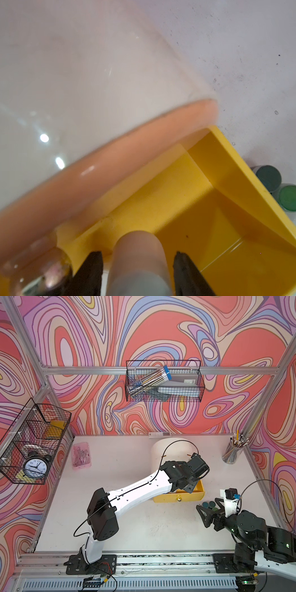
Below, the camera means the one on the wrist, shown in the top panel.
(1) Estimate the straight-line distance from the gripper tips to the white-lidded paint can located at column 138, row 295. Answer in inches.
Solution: 0.7 inches.
